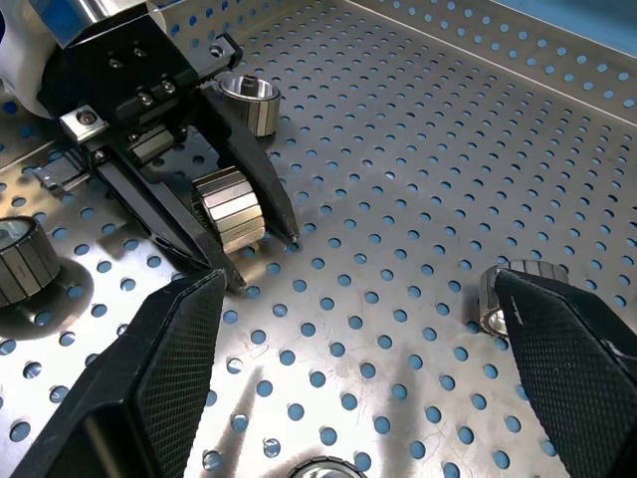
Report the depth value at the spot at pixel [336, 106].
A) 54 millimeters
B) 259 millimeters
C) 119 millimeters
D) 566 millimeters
B)
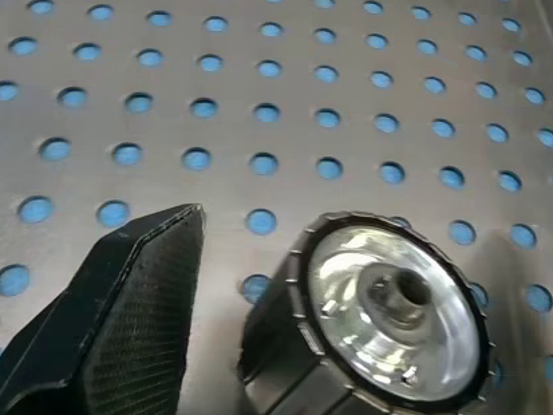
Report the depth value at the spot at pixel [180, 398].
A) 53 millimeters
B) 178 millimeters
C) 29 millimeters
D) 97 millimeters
D)
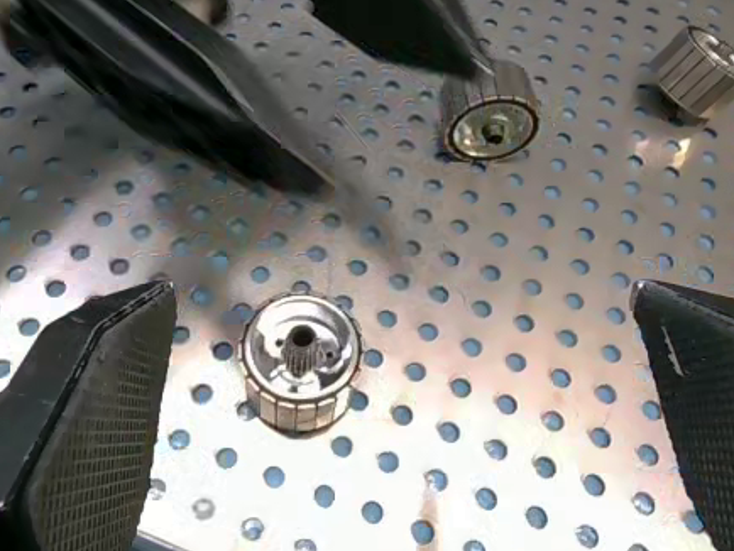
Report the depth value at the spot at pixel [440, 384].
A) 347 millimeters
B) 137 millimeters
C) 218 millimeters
C)
